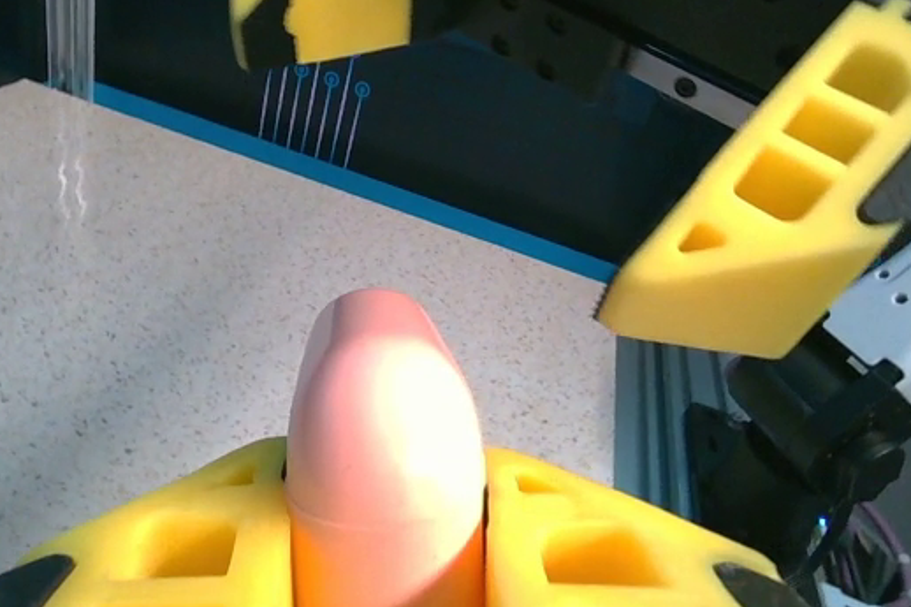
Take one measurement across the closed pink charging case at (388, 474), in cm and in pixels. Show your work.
Real size ≈ 2.0 cm
Endpoints: (285, 474), (484, 474)
Size in the image = 484 − 285 = 199 px
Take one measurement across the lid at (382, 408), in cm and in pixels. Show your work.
Real size ≈ 1.9 cm
Endpoints: (292, 408), (475, 408)
Size in the image = 475 − 292 = 183 px
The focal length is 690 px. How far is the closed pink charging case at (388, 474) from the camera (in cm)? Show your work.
Depth = focal length × real size / size in the image = 690 × 2.0 / 199 = 6.9 cm
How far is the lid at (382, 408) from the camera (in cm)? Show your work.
Depth = focal length × real size / size in the image = 690 × 1.9 / 183 = 7.2 cm
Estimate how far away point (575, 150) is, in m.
0.701
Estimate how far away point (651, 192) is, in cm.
69.5
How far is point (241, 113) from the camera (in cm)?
80.6
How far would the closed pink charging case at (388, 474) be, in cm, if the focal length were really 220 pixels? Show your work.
Depth = focal length × real size / size in the image = 220 × 2.0 / 199 = 2.2 cm
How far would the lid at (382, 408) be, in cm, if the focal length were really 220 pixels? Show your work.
Depth = focal length × real size / size in the image = 220 × 1.9 / 183 = 2.3 cm
